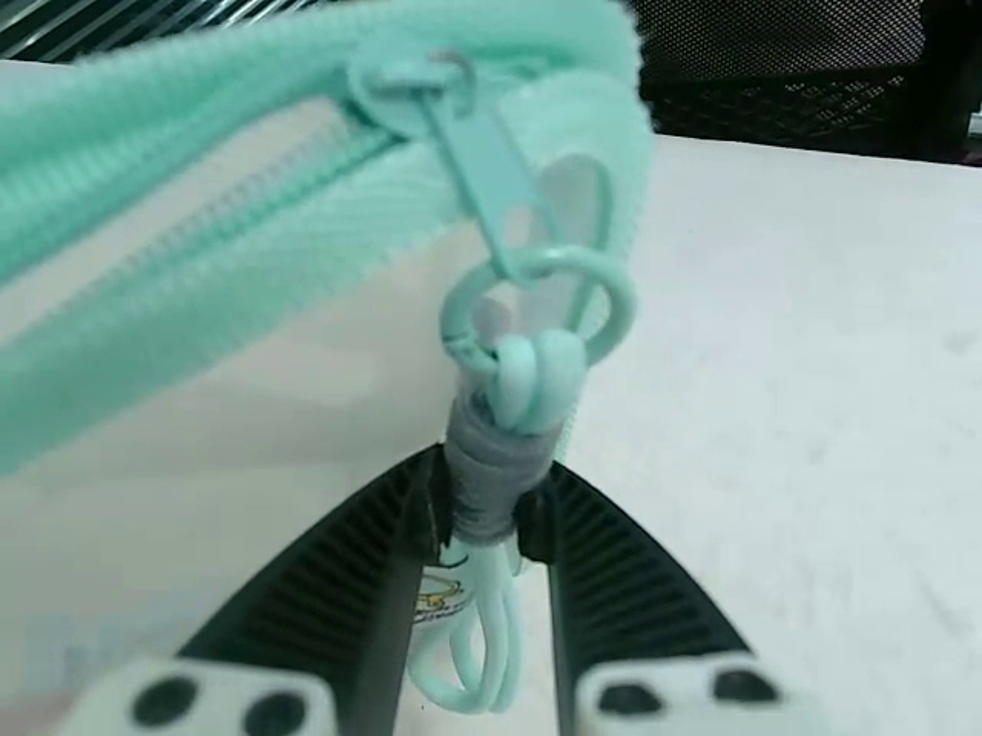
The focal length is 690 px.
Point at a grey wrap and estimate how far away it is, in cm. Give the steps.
Location: (496, 466)
Edges: (445, 457), (528, 490)
Size in the image = sqrt((528 - 445)^2 + (490 - 457)^2) = 89 px
Physical size: about 1.7 cm
Distance = focal length * physical size / size in the image = 690 * 1.7 / 89 = 13.2 cm
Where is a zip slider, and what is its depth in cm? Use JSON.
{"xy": [418, 88], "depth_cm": 10.2}
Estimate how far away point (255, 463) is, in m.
0.304
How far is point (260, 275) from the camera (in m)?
0.101
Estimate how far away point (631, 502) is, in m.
0.283
